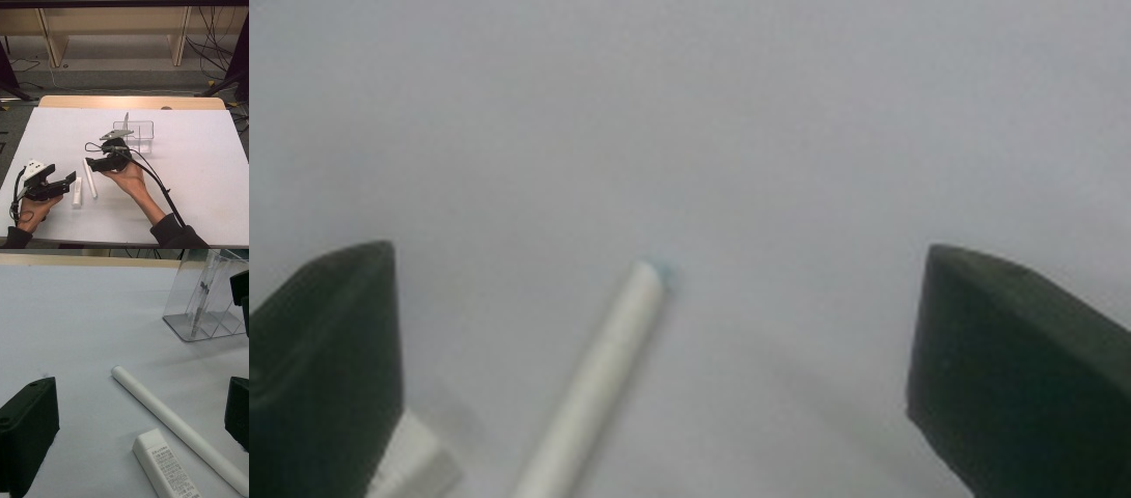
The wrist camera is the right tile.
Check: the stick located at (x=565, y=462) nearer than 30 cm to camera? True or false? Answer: True
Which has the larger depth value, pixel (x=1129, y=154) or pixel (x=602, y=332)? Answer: pixel (x=1129, y=154)
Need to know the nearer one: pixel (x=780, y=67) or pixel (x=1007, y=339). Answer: pixel (x=1007, y=339)
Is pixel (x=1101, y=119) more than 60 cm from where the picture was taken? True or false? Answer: False
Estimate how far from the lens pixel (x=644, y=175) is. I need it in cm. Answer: 24.3
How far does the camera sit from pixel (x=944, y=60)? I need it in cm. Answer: 26.1
